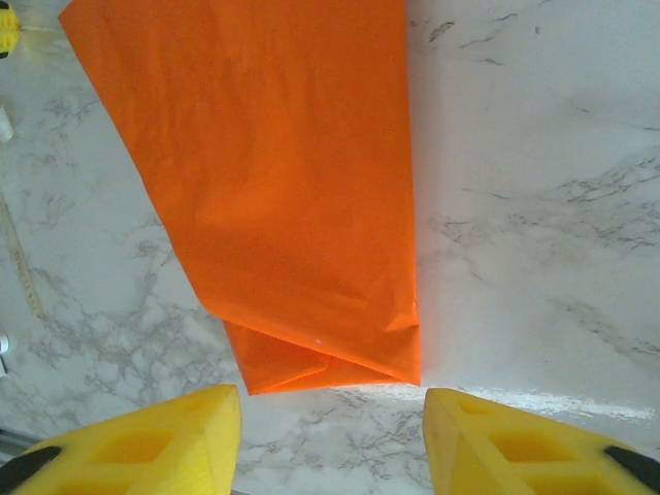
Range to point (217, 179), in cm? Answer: about 27.8 centimeters
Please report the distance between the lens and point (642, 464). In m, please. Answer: about 0.060 meters
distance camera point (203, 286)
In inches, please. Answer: about 11.1 inches
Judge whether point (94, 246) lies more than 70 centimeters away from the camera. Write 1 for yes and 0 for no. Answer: 0
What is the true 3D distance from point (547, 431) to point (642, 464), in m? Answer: about 0.013 meters
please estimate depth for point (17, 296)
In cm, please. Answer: about 48.8 centimeters
